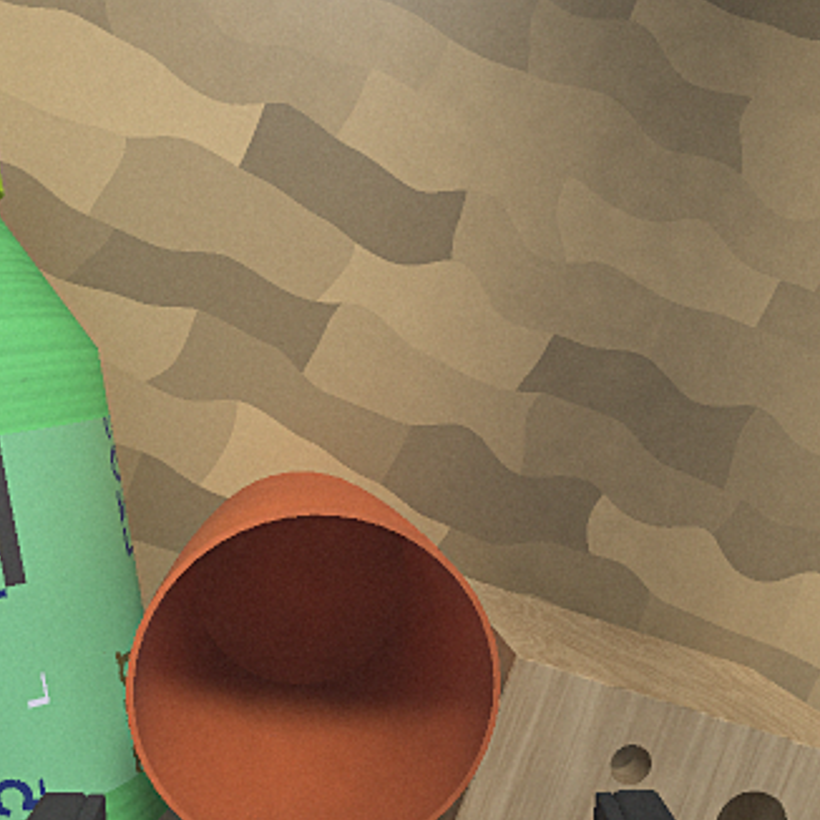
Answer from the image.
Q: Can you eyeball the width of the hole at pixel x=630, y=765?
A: Roughly 1.0 centimeters.
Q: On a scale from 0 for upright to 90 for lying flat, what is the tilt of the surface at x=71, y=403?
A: Roughly 31 degrees.
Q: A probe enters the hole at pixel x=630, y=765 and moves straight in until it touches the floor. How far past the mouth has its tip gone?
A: Roughly 0.8 centimeters.
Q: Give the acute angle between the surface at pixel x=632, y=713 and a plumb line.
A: Roughly 90 degrees.
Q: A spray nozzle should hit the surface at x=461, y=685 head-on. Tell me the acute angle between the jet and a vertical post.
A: Roughly 89 degrees.
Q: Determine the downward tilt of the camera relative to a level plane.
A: Roughly 81 degrees.
